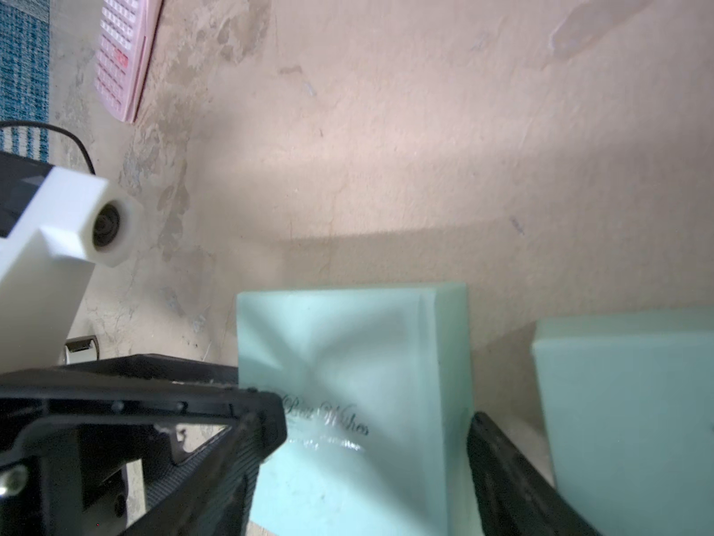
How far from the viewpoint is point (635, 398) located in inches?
2.67

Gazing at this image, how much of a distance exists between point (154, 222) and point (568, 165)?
279mm

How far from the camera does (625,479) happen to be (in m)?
0.068

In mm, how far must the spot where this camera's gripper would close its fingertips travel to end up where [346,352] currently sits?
25

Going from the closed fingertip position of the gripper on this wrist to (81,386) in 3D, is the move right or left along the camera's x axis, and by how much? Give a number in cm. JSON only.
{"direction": "left", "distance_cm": 8.3}

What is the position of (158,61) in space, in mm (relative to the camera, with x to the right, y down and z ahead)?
(-158, -153, 241)

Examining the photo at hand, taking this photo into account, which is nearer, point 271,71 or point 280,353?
point 280,353

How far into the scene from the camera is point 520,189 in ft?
0.345

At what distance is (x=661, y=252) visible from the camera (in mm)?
86

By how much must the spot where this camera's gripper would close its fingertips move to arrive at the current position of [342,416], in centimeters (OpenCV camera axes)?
(-0.7, -0.4, 0.6)

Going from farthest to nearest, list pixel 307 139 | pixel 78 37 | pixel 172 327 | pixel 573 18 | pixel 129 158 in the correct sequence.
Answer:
pixel 78 37
pixel 129 158
pixel 172 327
pixel 307 139
pixel 573 18

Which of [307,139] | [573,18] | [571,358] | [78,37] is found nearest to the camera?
[571,358]

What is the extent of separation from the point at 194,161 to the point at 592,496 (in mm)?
255

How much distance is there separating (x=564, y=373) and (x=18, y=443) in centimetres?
14.3

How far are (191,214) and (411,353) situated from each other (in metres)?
0.197

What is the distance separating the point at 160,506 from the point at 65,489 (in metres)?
0.052

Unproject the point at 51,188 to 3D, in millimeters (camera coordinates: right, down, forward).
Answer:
(-117, -28, 117)

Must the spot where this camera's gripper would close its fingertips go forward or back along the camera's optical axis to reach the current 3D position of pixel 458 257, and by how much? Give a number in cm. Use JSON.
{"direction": "forward", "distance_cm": 2.2}

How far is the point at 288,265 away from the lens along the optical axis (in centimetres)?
16.8

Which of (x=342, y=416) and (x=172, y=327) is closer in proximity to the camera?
(x=342, y=416)

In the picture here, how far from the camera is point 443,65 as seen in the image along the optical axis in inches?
4.69

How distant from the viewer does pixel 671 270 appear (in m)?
0.084

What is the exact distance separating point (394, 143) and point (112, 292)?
310 millimetres

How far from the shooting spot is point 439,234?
0.398ft

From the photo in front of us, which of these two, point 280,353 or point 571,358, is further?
point 280,353

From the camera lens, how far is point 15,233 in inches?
4.24

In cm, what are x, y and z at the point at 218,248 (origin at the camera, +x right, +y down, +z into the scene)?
(-9.2, -1.2, 20.2)
